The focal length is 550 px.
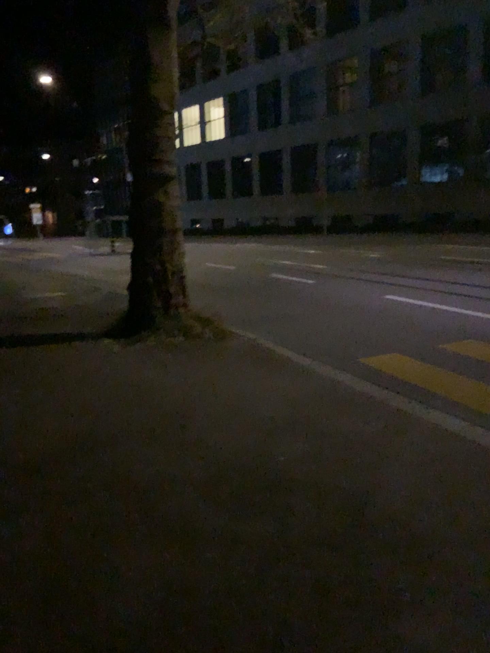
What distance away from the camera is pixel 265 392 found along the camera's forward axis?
4840mm

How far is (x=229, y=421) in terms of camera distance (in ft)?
13.8

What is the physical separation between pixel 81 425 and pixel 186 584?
80.9 inches

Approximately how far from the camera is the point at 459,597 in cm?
222

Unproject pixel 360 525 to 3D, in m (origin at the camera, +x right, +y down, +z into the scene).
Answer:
(0.58, 1.04, 2.75)

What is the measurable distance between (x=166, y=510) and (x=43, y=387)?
100.0 inches

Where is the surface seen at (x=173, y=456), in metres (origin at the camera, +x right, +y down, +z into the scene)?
(-0.46, 0.89, 3.56)

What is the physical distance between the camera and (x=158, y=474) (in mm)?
3305

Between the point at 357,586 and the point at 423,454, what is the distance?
151cm

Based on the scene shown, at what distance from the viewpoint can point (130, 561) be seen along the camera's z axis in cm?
246

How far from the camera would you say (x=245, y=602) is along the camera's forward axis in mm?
2199

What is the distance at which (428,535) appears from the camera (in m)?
2.65

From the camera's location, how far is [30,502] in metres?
3.00

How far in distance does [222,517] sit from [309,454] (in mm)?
970

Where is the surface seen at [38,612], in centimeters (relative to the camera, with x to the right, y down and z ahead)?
(-81, 115, 214)

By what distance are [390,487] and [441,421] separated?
1.26 m

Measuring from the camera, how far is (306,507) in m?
2.93
